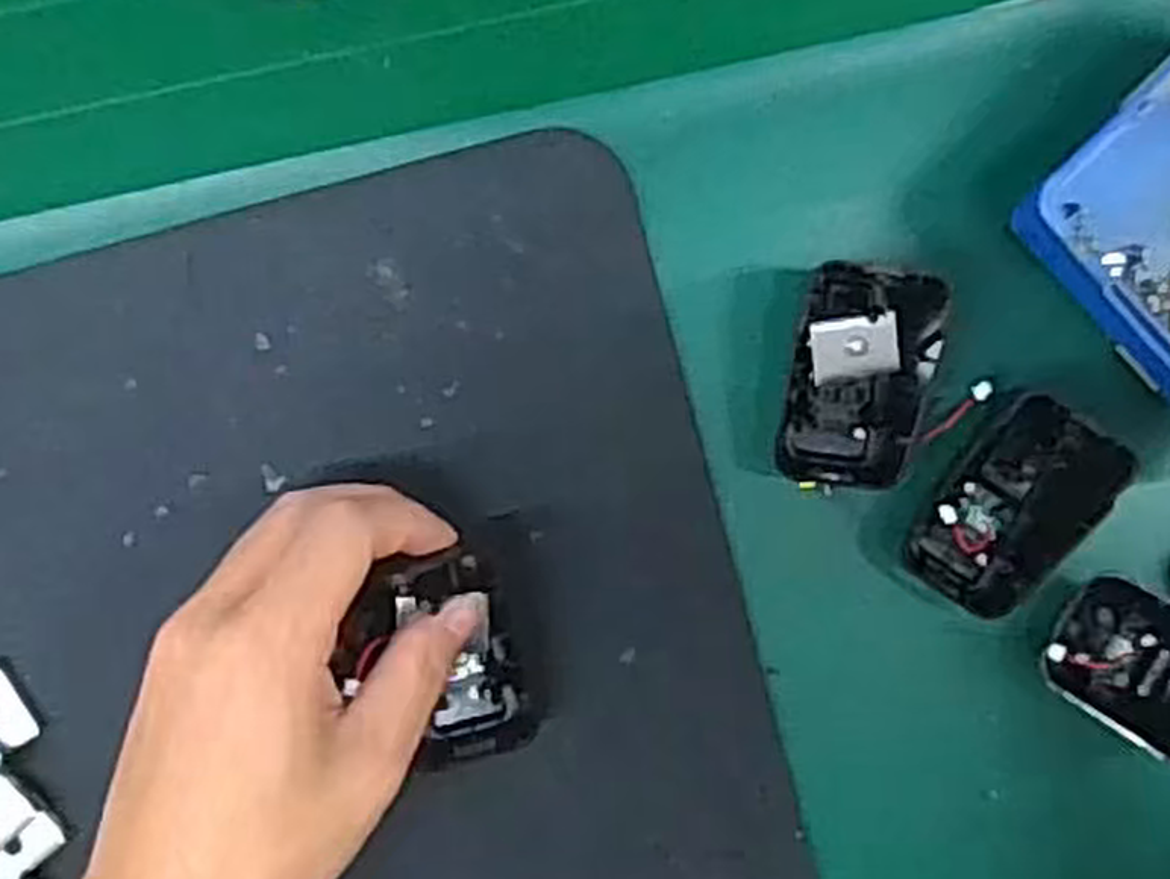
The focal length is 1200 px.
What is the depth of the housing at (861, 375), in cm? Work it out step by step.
Edges: (876, 265), (832, 486)
Physical size ≈ 7.1 cm
Apparent size = √((876 − 832)² + (486 − 265)²) = 225 px
Depth = focal length × physical size / apparent size = 1200 × 7.1 / 225 = 37.9 cm
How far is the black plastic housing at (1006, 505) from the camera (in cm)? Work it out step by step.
Edges: (1080, 417), (949, 600)
Physical size ≈ 7.2 cm
Apparent size = √((1080 − 949)² + (600 − 417)²) = 225 px
Depth = focal length × physical size / apparent size = 1200 × 7.2 / 225 = 38.4 cm
